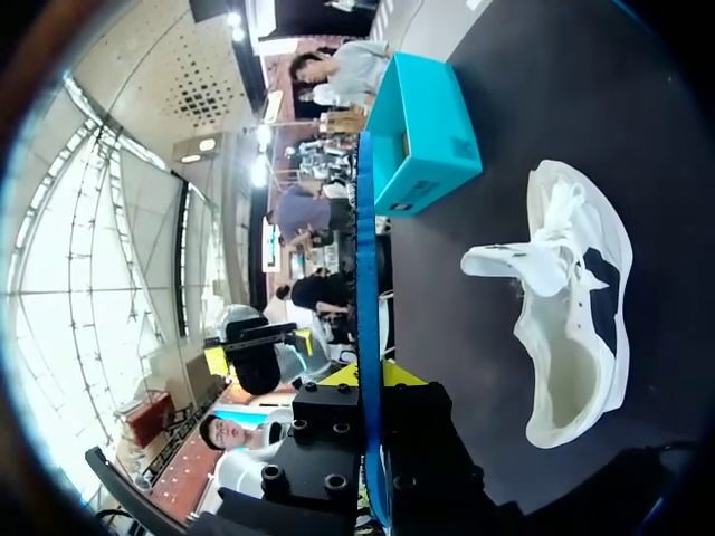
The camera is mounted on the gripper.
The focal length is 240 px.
- point (x=192, y=381) z-depth: 13.3 feet
- point (x=238, y=396) depth from viewpoint: 12.5 feet
- point (x=320, y=122) depth from viewpoint: 15.6 feet
- camera-to-point (x=202, y=158) distance: 14.6 feet
